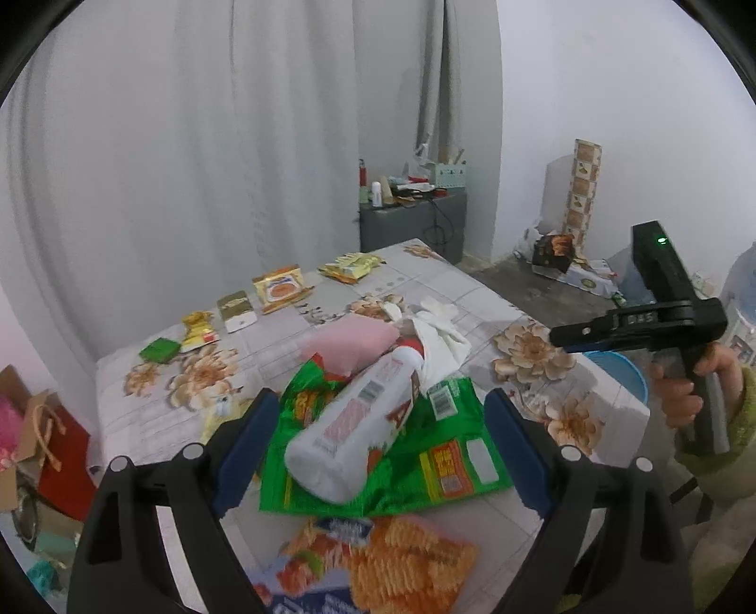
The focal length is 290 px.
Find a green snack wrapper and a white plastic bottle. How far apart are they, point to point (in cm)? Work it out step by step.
Green snack wrapper: at (425, 472), depth ≈ 23.5 cm
White plastic bottle: at (352, 425), depth ≈ 20.5 cm
Difference in the image plane ≈ 8.6 cm
Depth difference = 23.5 - 20.5 = 3.0 cm
Straight-line distance = √(difference in the image plane² + depth difference²) = √(8.6² + 3.0²) = 9.1 cm
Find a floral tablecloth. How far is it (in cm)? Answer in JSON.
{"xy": [510, 312], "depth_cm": 42.9}
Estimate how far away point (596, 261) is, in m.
1.345
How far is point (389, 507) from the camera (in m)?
0.207
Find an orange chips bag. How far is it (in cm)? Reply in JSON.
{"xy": [387, 561], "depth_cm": 16.8}
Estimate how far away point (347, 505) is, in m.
0.202
